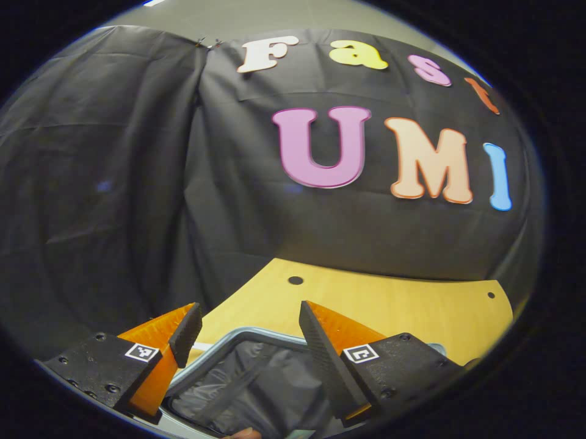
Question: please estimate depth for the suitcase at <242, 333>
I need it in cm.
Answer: 31.1 centimeters

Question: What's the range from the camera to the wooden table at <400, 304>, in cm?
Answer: 46.6 centimeters

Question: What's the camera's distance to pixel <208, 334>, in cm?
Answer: 33.2 centimeters

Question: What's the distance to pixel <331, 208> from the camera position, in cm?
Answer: 64.6 centimeters

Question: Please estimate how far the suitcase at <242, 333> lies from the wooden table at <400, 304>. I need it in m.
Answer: 0.449 meters

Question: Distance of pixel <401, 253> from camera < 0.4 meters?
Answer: nope

